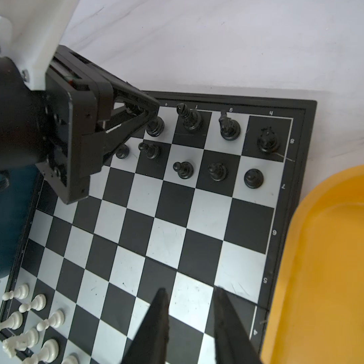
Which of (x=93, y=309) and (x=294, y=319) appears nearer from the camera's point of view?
(x=294, y=319)

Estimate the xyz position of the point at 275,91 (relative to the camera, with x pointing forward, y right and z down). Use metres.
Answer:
(0.211, 0.090, -0.082)

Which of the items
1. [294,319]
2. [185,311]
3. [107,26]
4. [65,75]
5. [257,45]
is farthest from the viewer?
[107,26]

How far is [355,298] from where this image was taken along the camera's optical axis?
6.50 inches

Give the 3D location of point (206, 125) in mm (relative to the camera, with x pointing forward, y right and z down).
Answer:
(214, 24, -51)

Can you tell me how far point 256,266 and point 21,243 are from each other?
298 mm

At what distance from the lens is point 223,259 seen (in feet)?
0.63

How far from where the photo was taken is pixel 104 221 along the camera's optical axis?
0.824ft

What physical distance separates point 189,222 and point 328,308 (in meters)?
0.12

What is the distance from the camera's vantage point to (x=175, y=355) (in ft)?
0.66

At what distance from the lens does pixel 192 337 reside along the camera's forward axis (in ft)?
0.64

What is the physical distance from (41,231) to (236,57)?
0.30 meters

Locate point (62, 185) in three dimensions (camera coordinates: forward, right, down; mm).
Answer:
(132, -69, 1)

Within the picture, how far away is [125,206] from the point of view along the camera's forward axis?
0.24m

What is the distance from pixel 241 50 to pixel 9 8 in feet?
0.65

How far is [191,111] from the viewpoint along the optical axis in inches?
7.99

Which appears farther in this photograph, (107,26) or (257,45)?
(107,26)

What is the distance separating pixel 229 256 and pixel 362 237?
0.332 ft

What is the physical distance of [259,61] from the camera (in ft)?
0.72

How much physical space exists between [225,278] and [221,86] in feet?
0.58

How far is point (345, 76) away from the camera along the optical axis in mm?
187

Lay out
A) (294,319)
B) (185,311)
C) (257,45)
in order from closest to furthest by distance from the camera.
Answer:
(294,319), (185,311), (257,45)

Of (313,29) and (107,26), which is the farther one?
(107,26)
